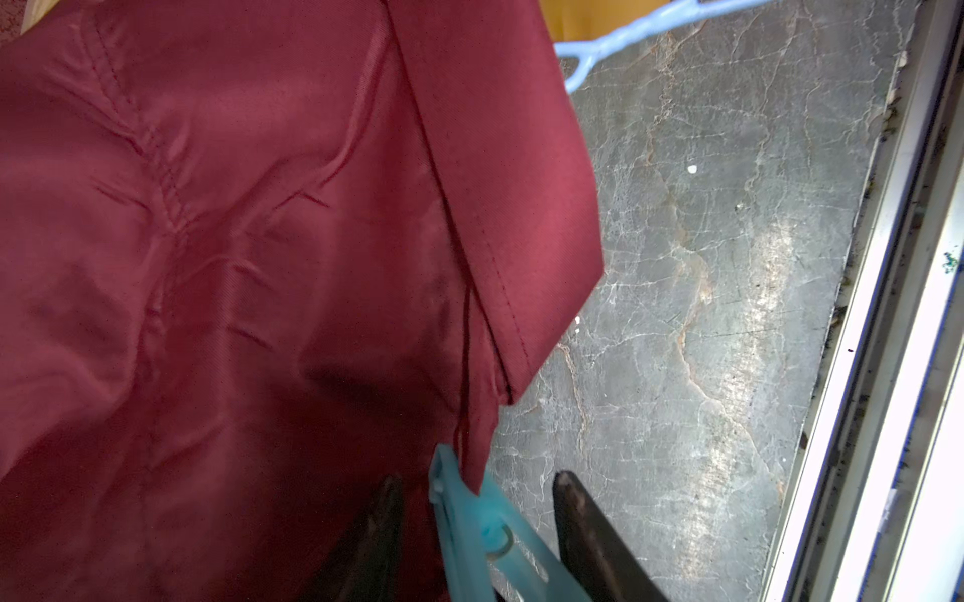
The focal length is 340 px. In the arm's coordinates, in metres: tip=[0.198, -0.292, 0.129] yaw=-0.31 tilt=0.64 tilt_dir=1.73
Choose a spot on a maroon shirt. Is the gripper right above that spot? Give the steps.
Maroon shirt: at (252, 224)
Going straight down, the gripper lands at: (478, 489)
Gap right in the picture ≈ -0.073 m
Gap up in the picture ≈ 0.074 m
Picture right, in the arm's axes = (cos(yaw), sin(yaw)) = (cos(-0.31), sin(-0.31)) = (0.952, -0.305)
Picture up, in the arm's axes = (-sin(yaw), cos(yaw)) = (0.305, 0.952)
Move = gap right × picture right + gap up × picture up = -0.073 × (0.952, -0.305) + 0.074 × (0.305, 0.952) = (-0.047, 0.093) m
Target = tip + move = (0.198, -0.292) + (-0.047, 0.093) = (0.151, -0.199) m
Distance to move = √((-0.047)² + 0.093²) = 0.104 m
Lined up (within 0.02 m)? 0.104 ≥ 0.02, so no
